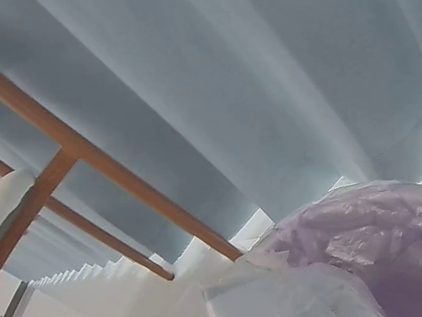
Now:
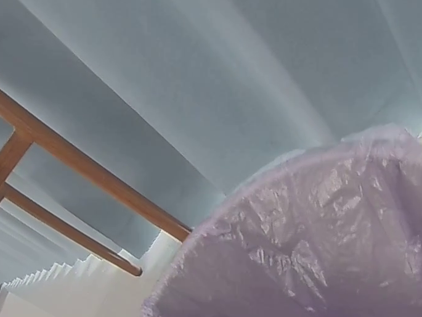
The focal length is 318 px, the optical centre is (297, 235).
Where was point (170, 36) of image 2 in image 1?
[209, 57]
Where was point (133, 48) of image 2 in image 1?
[172, 67]
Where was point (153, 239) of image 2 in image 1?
[185, 245]
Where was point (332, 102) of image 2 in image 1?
[365, 123]
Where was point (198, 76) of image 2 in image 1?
[236, 95]
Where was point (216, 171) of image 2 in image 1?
[251, 184]
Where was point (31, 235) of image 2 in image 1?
[63, 237]
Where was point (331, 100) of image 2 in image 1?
[364, 122]
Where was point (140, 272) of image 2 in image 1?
[172, 277]
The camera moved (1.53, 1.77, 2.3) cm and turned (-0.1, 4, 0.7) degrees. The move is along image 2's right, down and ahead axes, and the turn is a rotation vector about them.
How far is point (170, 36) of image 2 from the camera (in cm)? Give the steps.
In image 1: (209, 57)
Lens distortion: too large to triangulate
Depth by eye ≈ 35.5 cm
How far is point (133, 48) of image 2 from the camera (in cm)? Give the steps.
In image 1: (172, 67)
Lens distortion: too large to triangulate
Depth by eye ≈ 35.8 cm
